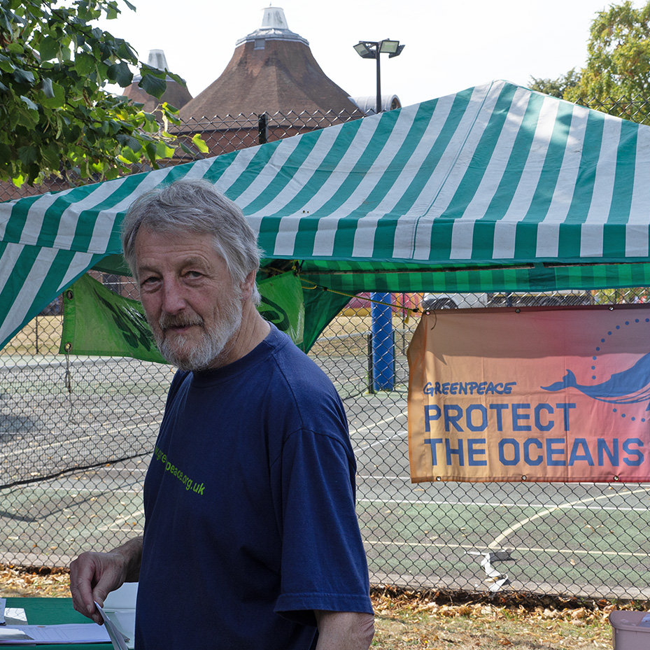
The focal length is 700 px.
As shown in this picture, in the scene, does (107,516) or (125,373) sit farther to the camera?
(125,373)

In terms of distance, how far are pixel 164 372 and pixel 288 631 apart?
2022 centimetres

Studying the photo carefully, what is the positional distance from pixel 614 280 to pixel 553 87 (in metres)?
46.2

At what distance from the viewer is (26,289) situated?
10.0 feet

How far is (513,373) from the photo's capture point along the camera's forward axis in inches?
144

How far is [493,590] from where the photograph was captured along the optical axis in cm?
503

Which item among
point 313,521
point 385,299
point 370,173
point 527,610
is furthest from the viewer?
point 385,299

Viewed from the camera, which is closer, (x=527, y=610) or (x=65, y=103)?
(x=65, y=103)

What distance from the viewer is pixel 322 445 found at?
131cm

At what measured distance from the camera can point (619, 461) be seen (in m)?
3.55

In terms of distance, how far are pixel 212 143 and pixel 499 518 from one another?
2566 cm

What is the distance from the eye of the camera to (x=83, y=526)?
22.5 feet

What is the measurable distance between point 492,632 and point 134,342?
9.66 feet

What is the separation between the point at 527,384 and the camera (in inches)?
143

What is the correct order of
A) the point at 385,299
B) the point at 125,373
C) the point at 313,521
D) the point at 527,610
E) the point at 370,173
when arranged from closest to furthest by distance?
the point at 313,521 < the point at 370,173 < the point at 527,610 < the point at 385,299 < the point at 125,373

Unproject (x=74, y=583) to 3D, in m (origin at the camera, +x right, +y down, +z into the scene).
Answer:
(-0.63, 0.65, 1.79)

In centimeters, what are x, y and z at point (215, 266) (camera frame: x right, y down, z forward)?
(-24, -13, 154)

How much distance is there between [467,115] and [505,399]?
57.8 inches

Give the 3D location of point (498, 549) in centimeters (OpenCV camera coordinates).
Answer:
(149, 193, 607)

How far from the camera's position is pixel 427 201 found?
2889 mm

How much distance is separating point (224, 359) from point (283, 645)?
59cm

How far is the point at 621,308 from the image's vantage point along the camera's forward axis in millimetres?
3494

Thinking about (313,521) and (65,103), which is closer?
(313,521)
